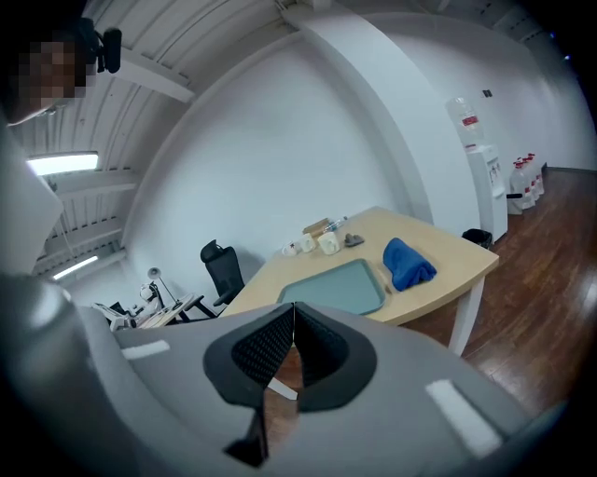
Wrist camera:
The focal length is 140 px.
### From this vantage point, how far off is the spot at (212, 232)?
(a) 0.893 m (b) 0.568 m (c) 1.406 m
c

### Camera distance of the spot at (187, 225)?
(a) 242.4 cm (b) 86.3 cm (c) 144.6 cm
c

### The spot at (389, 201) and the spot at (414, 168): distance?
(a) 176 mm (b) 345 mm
b

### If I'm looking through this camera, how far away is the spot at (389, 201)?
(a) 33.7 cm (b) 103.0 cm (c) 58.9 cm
b

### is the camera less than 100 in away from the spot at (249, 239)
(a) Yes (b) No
a

